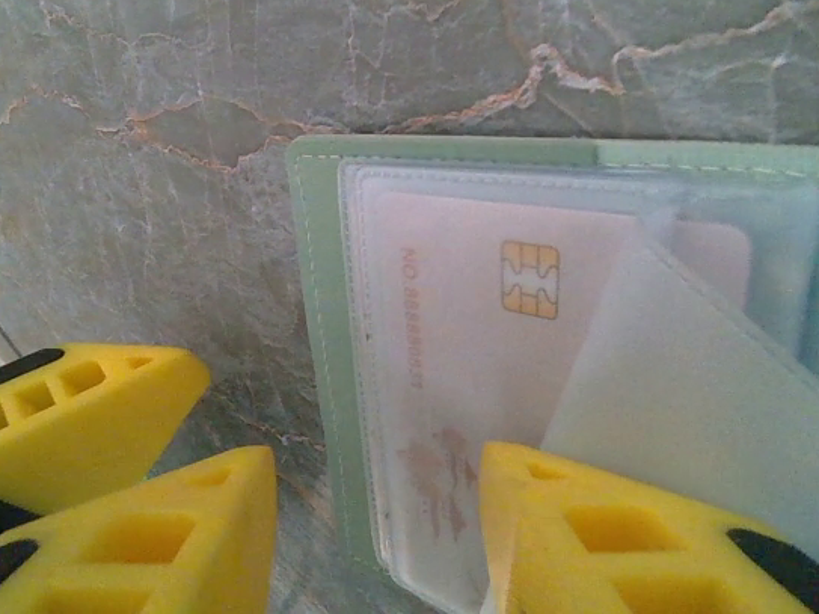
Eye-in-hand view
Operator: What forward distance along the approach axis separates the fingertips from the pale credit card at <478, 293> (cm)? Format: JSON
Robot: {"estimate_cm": 1.1}
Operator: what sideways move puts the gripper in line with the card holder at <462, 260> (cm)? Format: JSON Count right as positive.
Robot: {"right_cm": 1.4}
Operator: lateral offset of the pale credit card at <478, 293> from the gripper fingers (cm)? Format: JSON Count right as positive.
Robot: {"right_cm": 1.6}
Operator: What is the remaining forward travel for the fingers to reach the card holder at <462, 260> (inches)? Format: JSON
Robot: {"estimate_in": 0.5}
